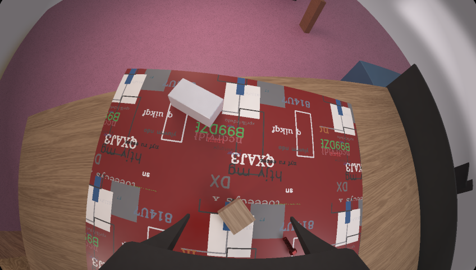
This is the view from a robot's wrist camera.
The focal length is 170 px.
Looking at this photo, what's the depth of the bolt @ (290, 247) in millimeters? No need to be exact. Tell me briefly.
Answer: The bolt @ (290, 247) lies at roughly 179 mm from the camera.
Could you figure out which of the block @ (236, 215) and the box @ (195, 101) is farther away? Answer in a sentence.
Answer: In this photo, of the block @ (236, 215) and the box @ (195, 101), the more distant one is the box.
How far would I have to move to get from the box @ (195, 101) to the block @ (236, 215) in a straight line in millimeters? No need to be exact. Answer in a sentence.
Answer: Measured in 3D, the distance from the box @ (195, 101) to the block @ (236, 215) is 142 mm.
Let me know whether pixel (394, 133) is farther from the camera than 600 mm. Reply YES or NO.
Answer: NO
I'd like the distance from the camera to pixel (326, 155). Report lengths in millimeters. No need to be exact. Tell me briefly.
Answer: Along the camera's viewing axis, pixel (326, 155) is 239 mm out.
